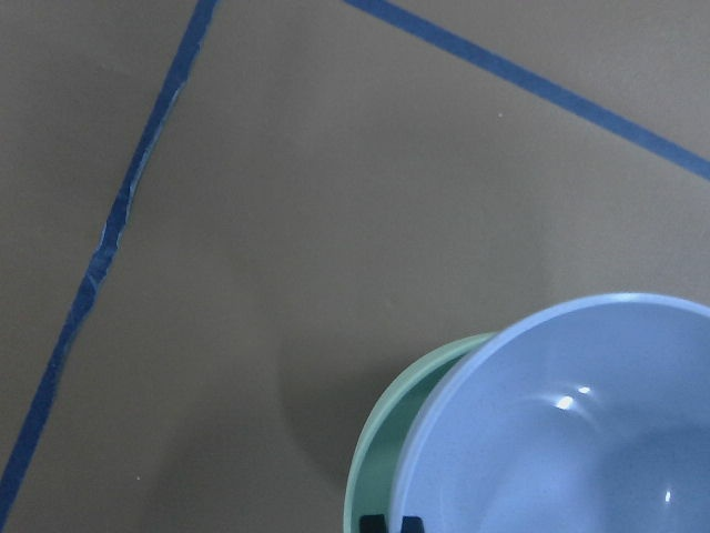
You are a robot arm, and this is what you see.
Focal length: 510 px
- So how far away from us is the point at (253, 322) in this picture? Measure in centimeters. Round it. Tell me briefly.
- The camera is separated from the point at (253, 322) by 26 cm.
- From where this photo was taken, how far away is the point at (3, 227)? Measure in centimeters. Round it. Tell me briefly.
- The point at (3, 227) is at a depth of 24 cm.
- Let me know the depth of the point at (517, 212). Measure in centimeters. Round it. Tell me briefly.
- Seen from the camera, the point at (517, 212) lies at a depth of 27 cm.
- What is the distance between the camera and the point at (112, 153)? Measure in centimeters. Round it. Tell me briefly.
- From where the picture was taken, the point at (112, 153) is about 25 cm away.
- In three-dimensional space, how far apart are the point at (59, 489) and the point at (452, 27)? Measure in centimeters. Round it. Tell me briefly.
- The point at (59, 489) and the point at (452, 27) sit about 30 cm from each other.
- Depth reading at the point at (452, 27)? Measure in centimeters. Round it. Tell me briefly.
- The point at (452, 27) lies at roughly 26 cm from the camera.
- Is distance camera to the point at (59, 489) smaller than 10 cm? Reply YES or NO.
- NO.
